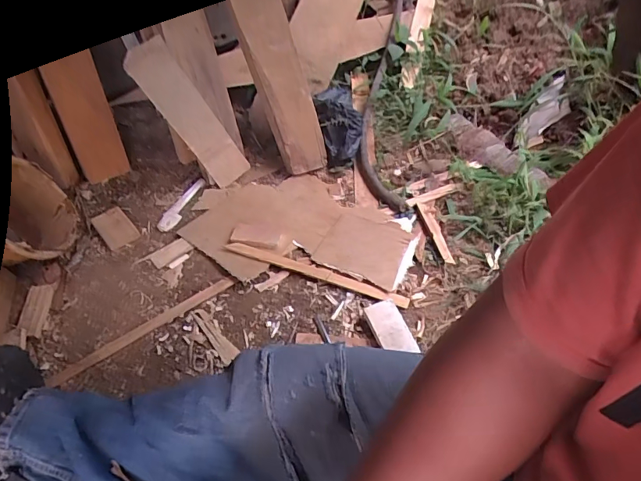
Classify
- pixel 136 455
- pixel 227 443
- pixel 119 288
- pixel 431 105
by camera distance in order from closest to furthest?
pixel 227 443
pixel 136 455
pixel 119 288
pixel 431 105

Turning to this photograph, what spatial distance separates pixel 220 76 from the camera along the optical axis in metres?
1.018

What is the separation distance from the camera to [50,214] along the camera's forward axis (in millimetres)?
1042

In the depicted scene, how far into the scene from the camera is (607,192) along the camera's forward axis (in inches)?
9.77

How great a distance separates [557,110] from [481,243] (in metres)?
0.497

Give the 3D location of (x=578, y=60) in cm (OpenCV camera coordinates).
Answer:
(66.3, -46.2, 111.5)

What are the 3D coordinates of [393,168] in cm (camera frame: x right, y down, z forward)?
(19.0, -18.9, 113.6)

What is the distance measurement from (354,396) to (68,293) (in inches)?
28.76

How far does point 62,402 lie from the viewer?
656mm

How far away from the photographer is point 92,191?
112.4 cm

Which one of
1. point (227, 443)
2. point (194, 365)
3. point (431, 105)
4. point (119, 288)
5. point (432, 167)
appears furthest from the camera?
point (431, 105)

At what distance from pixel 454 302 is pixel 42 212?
37.54 inches

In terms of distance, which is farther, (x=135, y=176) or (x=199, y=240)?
(x=135, y=176)

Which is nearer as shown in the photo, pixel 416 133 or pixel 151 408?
pixel 151 408

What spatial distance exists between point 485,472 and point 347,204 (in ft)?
2.657

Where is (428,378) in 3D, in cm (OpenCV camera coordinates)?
(7.7, 9.8, 31.0)

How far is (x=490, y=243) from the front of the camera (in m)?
0.912

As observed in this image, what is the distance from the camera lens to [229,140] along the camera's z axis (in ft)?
3.574

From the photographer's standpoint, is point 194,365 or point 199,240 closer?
point 194,365

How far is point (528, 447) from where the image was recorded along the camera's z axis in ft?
1.005

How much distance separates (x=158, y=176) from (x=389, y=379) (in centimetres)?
91.0

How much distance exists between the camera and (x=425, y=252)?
36.30 inches

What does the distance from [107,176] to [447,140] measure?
923mm
